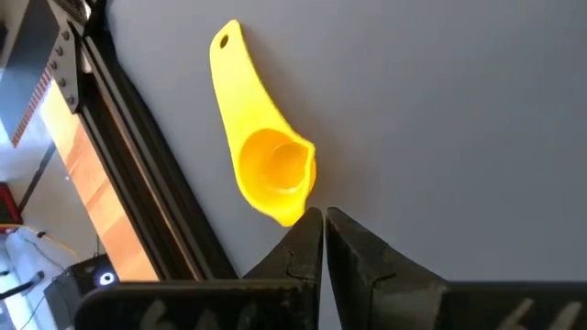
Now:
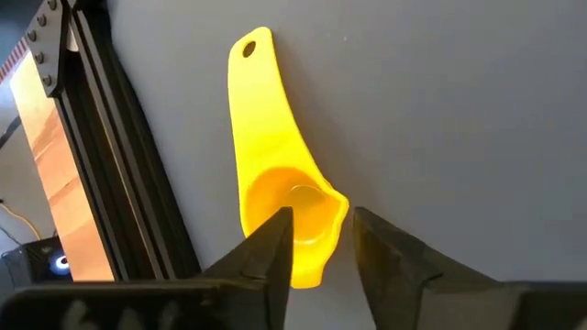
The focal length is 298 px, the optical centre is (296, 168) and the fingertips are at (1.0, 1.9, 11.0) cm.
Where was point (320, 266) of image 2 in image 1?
[301, 202]
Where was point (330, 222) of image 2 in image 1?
[305, 167]
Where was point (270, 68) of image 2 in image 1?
[241, 52]
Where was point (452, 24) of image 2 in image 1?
out of view
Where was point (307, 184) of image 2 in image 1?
[285, 142]
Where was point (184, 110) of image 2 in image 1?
[183, 104]
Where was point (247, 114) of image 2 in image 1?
[227, 92]
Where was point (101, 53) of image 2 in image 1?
[110, 70]
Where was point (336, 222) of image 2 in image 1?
[308, 163]
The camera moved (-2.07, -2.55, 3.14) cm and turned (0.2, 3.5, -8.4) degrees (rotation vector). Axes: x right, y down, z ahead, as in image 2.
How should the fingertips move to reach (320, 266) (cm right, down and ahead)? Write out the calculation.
Same point in image 1: (301, 202)
Lens distortion: small
With the camera's turn undone = (301, 202) rotated by (-0.2, -3.5, 8.4) degrees = (278, 202)
Parallax in y = 202 - 266 = -64 px
Pixels from centre = 202 - 168 = 34 px
Depth = (focal length * move down - pixels from centre * move ahead) / parallax = (298 * (-2.55) - 34 * 3.14) / (-64) = (-759.9 - 106.76) / (-64) = -866.66 / (-64) = 13.5 cm
Right of the camera = (x - centre x) * depth / focal length = (320 - 296) * 13.5 / 298 = 1.1 cm
Down from the camera = (y - centre y) * depth / focal length = (266 - 168) * 13.5 / 298 = 4.4 cm
From the fingertips = (right, down, depth) - fingertips = (1.1, 4.4, 13.5) - (1.0, 1.9, 11.0) = (0.1, 2.5, 2.5) cm
Between the fingers? no
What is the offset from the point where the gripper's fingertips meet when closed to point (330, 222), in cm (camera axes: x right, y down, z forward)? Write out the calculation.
Same point in image 1: (305, 167)
Lens distortion: small
With the camera's turn undone = (305, 167) rotated by (-0.2, -3.5, 8.4) degrees = (287, 168)
Parallax in y = 168 - 222 = -54 px
Pixels from centre = 168 - 168 = 0 px
Depth = (focal length * move down - pixels from centre * move ahead) / parallax = (298 * (-2.55) - 0 * 3.14) / (-54) = (-759.9 - 0) / (-54) = -759.9 / (-54) = 14.1 cm
Right of the camera = (x - centre x) * depth / focal length = (330 - 296) * 14.1 / 298 = 1.6 cm
Down from the camera = (y - centre y) * depth / focal length = (222 - 168) * 14.1 / 298 = 2.6 cm
From the fingertips = (right, down, depth) - fingertips = (1.6, 2.6, 14.1) - (1.0, 1.9, 11.0) = (0.6, 0.7, 3.1) cm
Between the fingers? no
